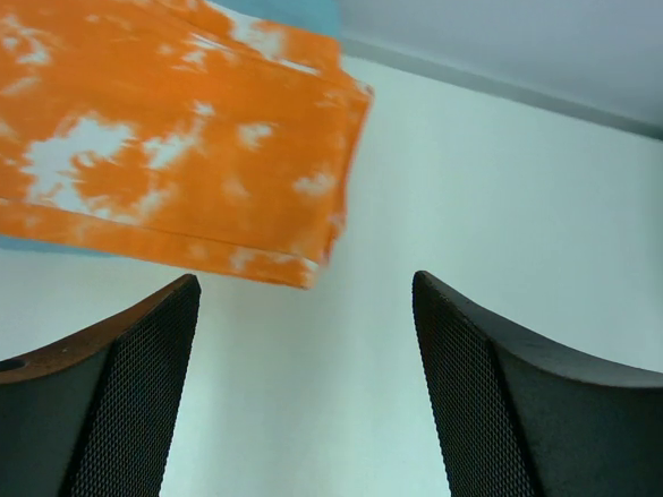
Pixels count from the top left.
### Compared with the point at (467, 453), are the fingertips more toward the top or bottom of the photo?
top

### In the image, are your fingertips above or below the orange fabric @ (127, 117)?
below

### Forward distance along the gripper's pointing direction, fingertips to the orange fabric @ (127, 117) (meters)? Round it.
roughly 0.19 meters

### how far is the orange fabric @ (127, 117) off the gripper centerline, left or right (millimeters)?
132 millimeters left

